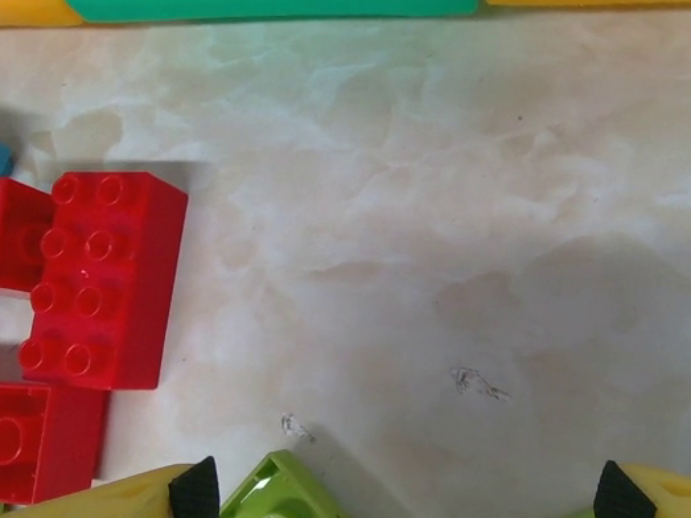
Measured at the fingertips, my distance to the small red studded plastic brick seen at (15, 212) is 13.9 centimetres.
Looking down the gripper's axis, the fingertips are behind the glossy red lego seen at (103, 294) by 6.0 centimetres.
Centering the claw on the glossy red lego seen at (103, 294) means moving it 8.3 centimetres left and 1.0 centimetres up.
